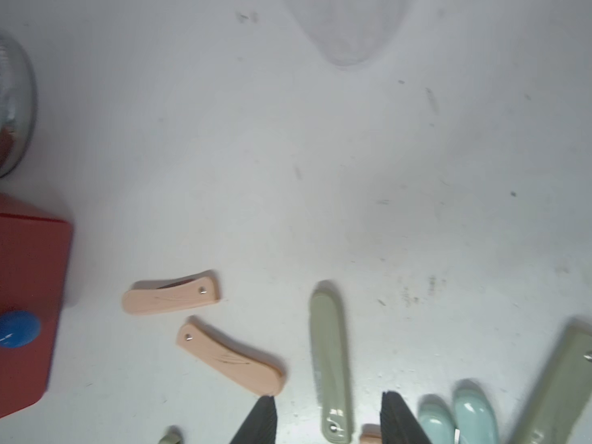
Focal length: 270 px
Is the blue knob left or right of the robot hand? Left.
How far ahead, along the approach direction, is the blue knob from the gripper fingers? 11.5 cm.
